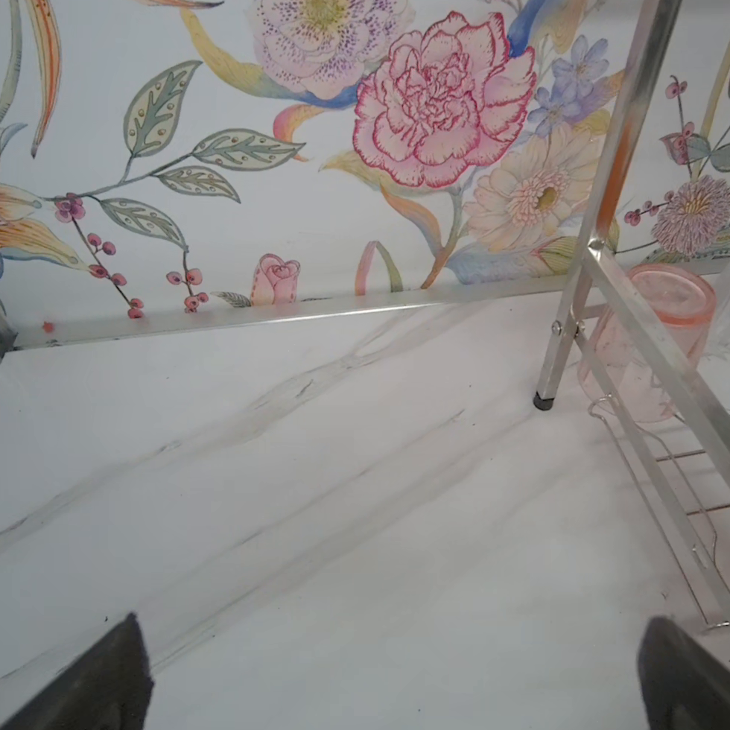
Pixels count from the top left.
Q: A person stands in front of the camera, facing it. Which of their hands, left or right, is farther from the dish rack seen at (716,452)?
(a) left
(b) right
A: b
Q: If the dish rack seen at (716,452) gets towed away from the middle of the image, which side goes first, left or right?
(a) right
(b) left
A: a
